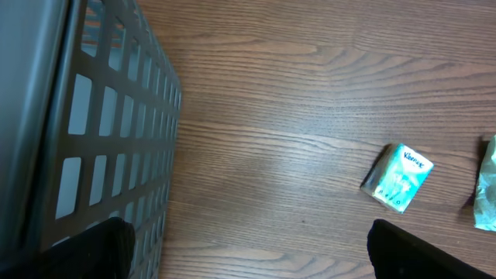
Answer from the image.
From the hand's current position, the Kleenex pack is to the right.
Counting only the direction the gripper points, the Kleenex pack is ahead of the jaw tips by 7.3 inches.
